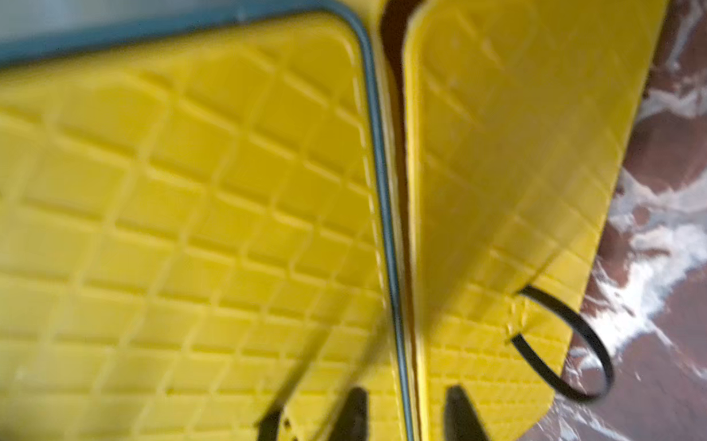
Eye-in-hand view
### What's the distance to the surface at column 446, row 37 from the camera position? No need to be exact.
The distance between the lens and the surface at column 446, row 37 is 6 centimetres.

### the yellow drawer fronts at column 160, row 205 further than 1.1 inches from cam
yes

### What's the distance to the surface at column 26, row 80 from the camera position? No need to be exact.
The range from the camera to the surface at column 26, row 80 is 5 centimetres.

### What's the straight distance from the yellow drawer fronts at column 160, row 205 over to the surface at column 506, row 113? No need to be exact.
The estimated distance from the surface at column 506, row 113 to the yellow drawer fronts at column 160, row 205 is 6 centimetres.

